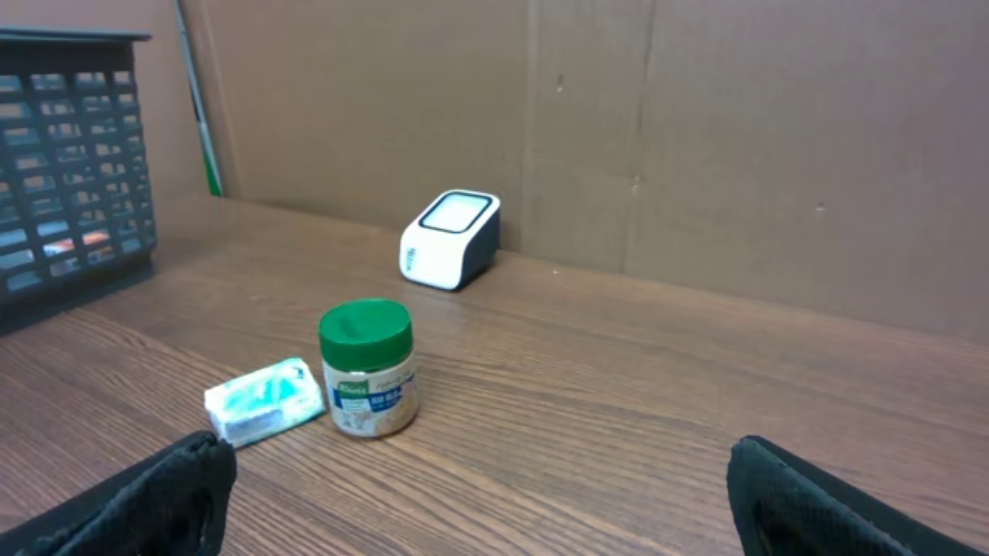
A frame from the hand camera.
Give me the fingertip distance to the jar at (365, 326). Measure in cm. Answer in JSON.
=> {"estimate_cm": 27.4}
